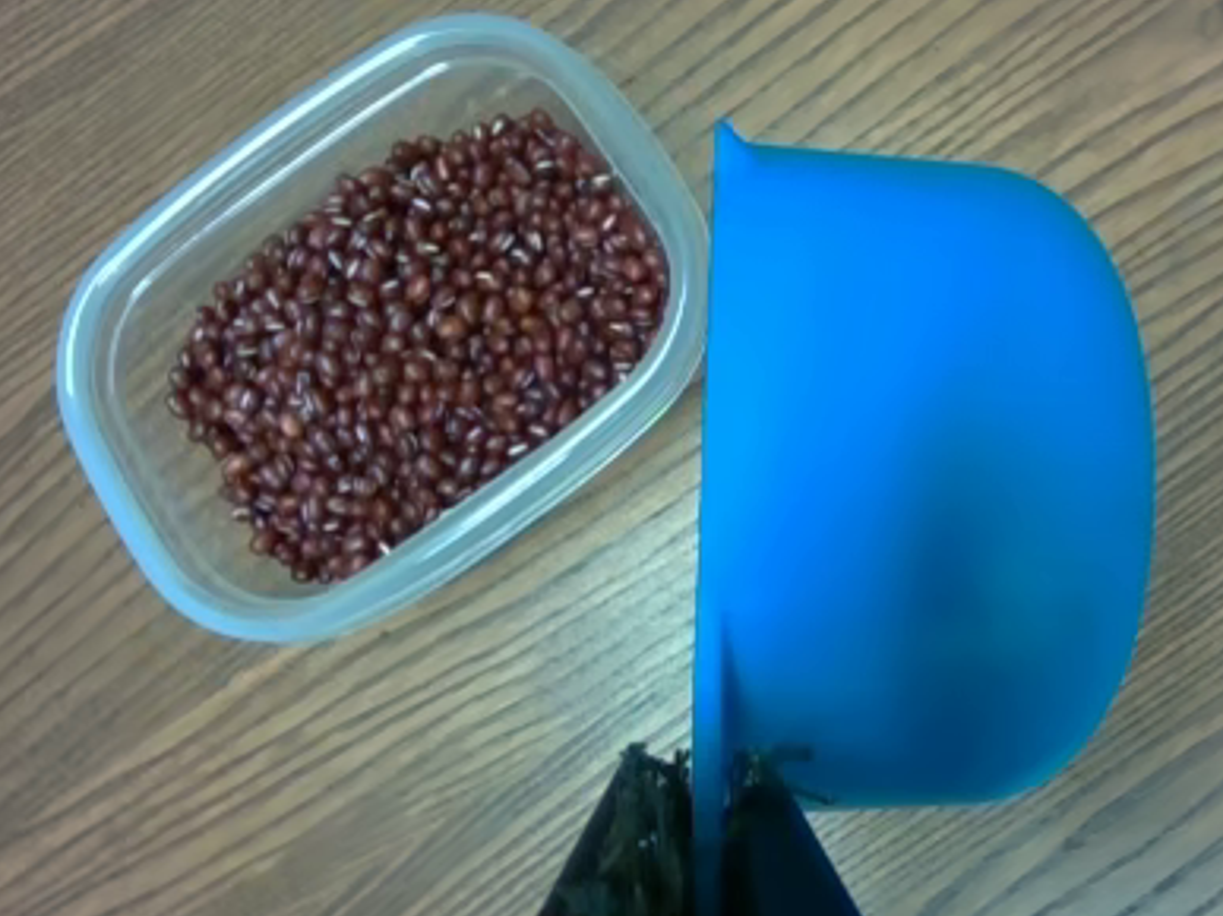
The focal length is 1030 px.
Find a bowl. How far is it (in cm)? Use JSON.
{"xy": [462, 67], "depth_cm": 25.9}
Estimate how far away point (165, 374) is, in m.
0.277
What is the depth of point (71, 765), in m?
0.323
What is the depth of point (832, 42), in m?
0.313
